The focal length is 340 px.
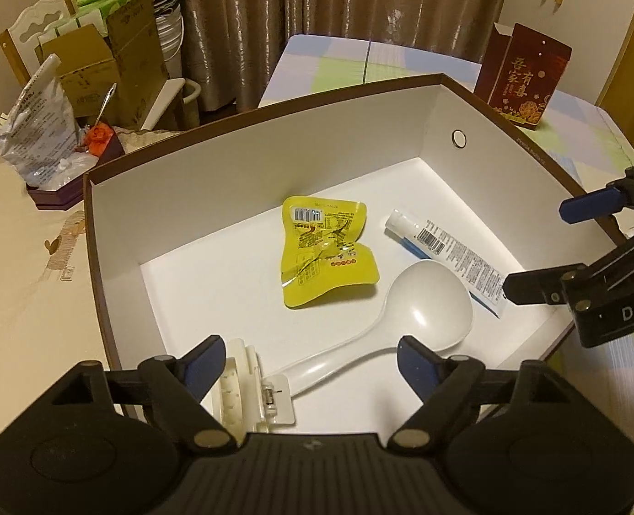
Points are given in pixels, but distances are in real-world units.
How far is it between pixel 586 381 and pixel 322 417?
261mm

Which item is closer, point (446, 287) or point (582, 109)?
point (446, 287)

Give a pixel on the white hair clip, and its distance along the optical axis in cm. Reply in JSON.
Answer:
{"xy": [246, 390], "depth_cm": 21.1}

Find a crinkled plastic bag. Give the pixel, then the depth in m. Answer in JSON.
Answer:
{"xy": [38, 123], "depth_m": 0.623}

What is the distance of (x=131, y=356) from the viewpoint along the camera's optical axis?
161 millimetres

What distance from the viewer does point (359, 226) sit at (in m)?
0.317

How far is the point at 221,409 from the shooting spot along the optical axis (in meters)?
0.206

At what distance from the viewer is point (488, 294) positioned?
28.6 centimetres

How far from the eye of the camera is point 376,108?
0.294 metres

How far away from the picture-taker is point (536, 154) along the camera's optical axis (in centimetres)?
24.7

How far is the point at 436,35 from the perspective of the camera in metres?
1.258

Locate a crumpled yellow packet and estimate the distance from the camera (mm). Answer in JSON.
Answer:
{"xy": [326, 258], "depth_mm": 284}

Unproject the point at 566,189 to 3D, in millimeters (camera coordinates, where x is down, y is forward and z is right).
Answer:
(-58, 231, 215)

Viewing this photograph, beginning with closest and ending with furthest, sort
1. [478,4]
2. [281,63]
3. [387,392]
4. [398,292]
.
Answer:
1. [387,392]
2. [398,292]
3. [281,63]
4. [478,4]

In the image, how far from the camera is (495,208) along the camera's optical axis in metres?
0.321

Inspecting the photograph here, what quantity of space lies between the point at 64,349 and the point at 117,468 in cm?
65.5

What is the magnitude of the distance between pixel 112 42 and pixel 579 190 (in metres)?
1.051

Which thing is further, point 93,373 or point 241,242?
point 241,242

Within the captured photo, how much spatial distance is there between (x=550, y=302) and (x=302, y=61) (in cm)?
54.2

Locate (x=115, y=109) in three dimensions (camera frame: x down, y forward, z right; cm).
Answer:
(-44.9, 83.4, -60.8)
